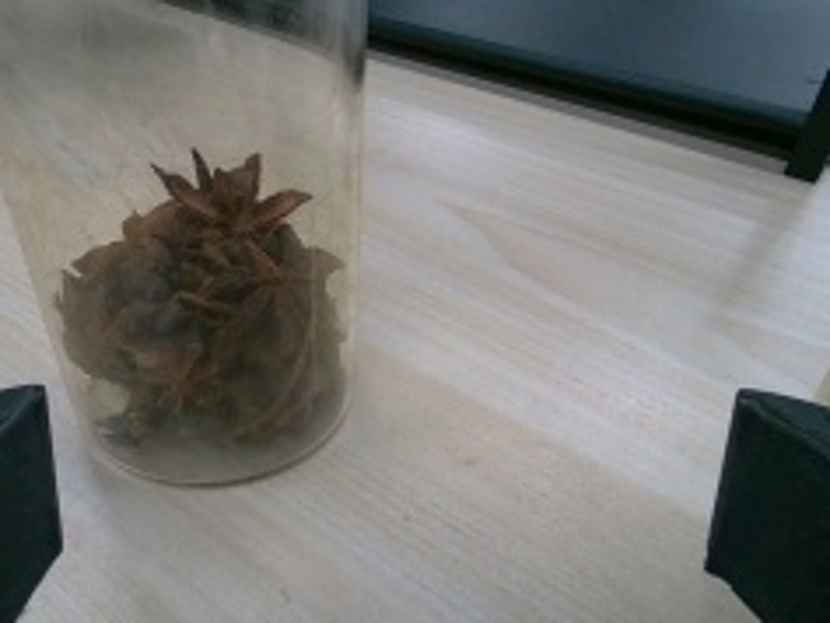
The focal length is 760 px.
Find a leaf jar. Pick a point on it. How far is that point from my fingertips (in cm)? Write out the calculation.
Where the fingertips would meet: pixel (370, 426), depth ≈ 11.2 cm
Leaf jar: pixel (166, 61), depth ≈ 10.5 cm
Ahead = object depth − fingertip depth = 10.5 − 11.2 = -0.7 cm
Right of the fingertips ≈ -2.9 cm
Down from the fingertips ≈ -5.1 cm
Distance = √(ahead² + right² + down²) = √((-0.7)² + (-2.9)² + (-5.1)²) = 5.9 cm
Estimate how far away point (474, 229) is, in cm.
22.9
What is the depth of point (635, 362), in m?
0.186
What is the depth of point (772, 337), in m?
0.192
